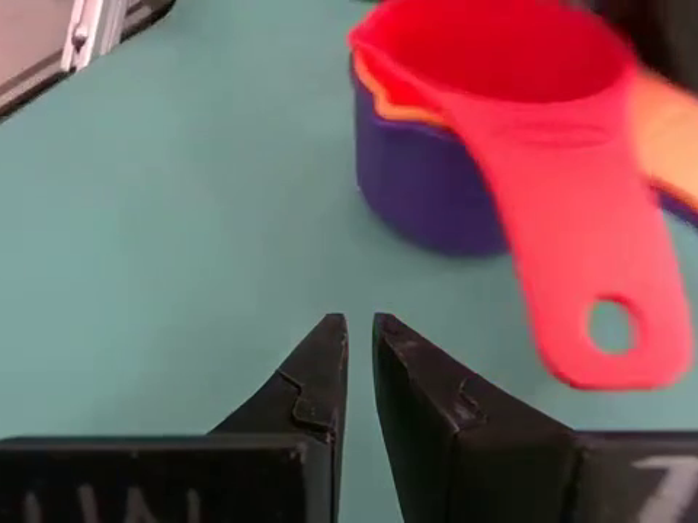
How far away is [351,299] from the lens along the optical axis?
143 mm

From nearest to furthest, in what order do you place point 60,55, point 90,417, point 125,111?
1. point 90,417
2. point 125,111
3. point 60,55

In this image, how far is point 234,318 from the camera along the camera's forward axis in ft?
0.454

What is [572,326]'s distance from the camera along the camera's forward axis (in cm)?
8.3

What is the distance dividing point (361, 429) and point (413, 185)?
66 mm

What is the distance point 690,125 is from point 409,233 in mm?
75

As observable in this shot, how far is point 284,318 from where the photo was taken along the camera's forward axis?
139mm

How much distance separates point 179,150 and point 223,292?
0.255 ft

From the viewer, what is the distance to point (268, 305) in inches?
5.58

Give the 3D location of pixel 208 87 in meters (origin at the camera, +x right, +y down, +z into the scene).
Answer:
(-0.067, -0.083, 0.220)

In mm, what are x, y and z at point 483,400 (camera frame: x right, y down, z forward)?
(19, 20, 69)

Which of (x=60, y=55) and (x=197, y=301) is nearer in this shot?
(x=197, y=301)

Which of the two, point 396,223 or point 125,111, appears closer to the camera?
point 396,223

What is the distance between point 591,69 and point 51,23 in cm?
29.4

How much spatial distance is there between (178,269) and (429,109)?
92 millimetres

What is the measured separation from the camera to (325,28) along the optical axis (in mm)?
256

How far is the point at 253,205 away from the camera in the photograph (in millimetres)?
169

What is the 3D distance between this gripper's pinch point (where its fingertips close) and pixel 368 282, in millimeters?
40

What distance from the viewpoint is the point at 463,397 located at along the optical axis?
0.230 feet

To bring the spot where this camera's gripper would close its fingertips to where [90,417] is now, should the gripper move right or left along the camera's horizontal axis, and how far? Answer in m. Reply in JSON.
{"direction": "left", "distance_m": 0.071}

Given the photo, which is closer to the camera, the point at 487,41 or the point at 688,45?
the point at 688,45

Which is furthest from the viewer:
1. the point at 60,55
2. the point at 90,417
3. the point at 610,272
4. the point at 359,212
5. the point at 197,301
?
the point at 60,55

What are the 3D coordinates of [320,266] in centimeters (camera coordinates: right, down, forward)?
(-0.9, 0.2, 15.2)

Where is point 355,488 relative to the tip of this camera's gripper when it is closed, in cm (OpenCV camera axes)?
(-0.3, 3.5, 0.0)

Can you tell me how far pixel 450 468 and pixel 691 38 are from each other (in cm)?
12.4

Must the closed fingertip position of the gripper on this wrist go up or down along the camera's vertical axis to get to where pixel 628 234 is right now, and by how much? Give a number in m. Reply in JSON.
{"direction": "up", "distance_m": 0.023}

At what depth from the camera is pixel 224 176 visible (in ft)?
0.587
